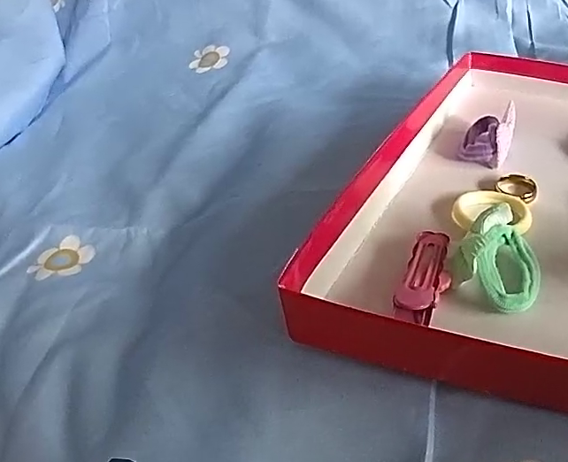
How far into the scene is the spot at pixel (x=178, y=2), counting from the camera?
A) 61.4 cm
B) 28.2 cm
A) 61.4 cm
What distance separates the spot at pixel (x=372, y=378) from the camera?
A) 9.0 cm
B) 43.1 cm
C) 19.7 cm
C) 19.7 cm
I'm trying to tell which is farther from the camera, the spot at pixel (x=100, y=59) or the spot at pixel (x=454, y=352).
A) the spot at pixel (x=454, y=352)
B) the spot at pixel (x=100, y=59)
B) the spot at pixel (x=100, y=59)
What distance separates the spot at pixel (x=490, y=283) from the camera?
A) 52.0 cm
B) 32.5 cm
C) 20.3 cm
D) 83.1 cm
C) 20.3 cm
Does the spot at pixel (x=171, y=91) sit beyond the 20 cm mark from the camera?
A) No
B) Yes
B) Yes
